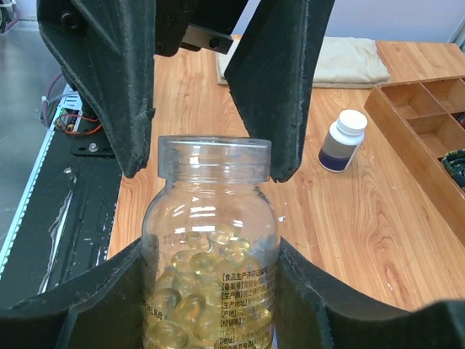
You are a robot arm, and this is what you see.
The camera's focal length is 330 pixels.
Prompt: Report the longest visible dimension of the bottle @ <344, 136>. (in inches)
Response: 3.7 inches.

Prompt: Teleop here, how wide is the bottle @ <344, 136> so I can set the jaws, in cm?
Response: 4.8 centimeters.

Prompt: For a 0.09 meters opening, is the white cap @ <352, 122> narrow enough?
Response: Yes.

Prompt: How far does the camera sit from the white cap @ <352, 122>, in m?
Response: 0.445 meters.

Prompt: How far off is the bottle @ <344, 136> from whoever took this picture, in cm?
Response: 45.5 centimeters.

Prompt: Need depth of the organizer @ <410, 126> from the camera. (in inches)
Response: 20.0 inches.

